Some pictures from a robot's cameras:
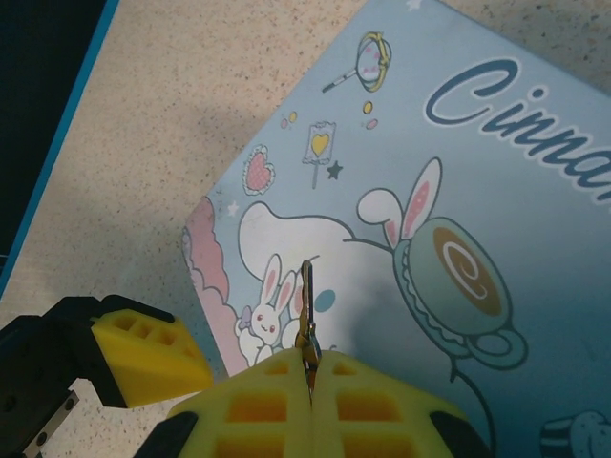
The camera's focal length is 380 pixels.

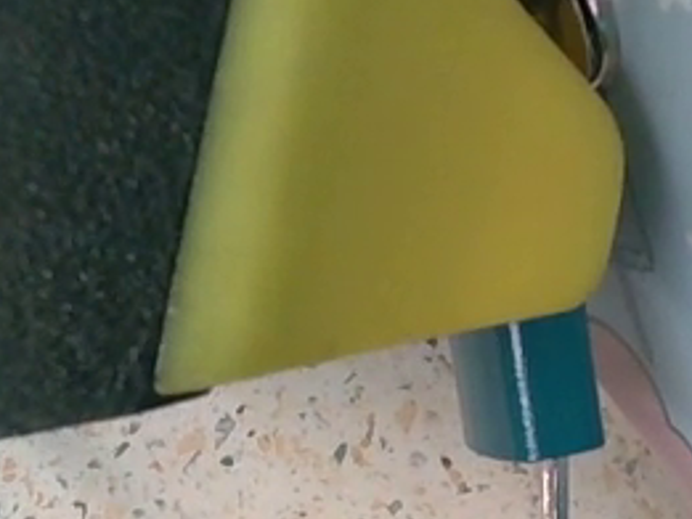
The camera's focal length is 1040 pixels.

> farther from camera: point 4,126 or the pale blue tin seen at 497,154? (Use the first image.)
point 4,126
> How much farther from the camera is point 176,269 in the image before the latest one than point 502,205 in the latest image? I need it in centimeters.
20.9
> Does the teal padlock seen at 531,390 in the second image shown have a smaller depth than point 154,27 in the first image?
yes
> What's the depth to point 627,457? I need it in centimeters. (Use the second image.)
15.0
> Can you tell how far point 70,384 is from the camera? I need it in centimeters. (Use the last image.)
5.8
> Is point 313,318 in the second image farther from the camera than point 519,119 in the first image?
no
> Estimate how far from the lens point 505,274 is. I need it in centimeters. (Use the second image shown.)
7.4
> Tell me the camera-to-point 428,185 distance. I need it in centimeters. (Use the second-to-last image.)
9.8
